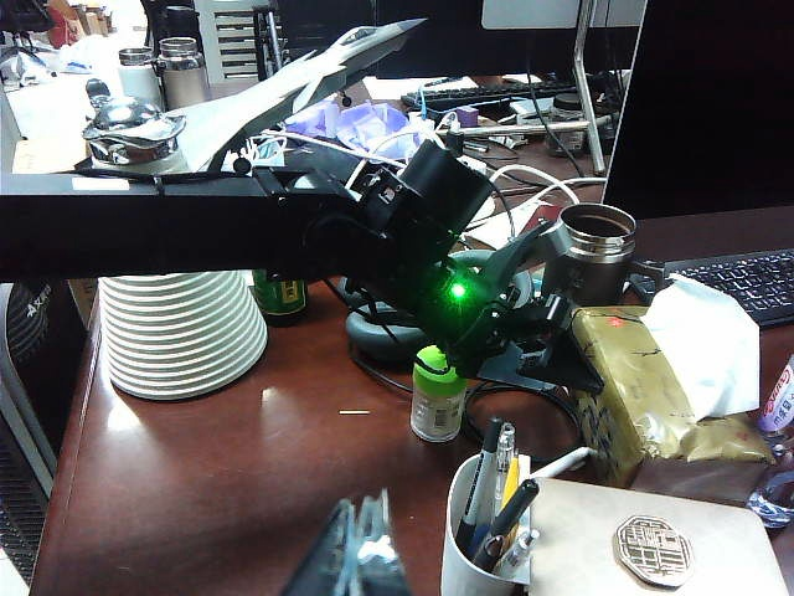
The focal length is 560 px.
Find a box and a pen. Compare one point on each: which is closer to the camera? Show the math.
Box: at (646, 435), depth ~ 42.8 cm
Pen: at (505, 520), depth ~ 32.3 cm
Comparison: 32.3 < 42.8
Closer: pen
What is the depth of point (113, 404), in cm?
56.4
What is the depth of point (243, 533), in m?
0.46
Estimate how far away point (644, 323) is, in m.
0.54
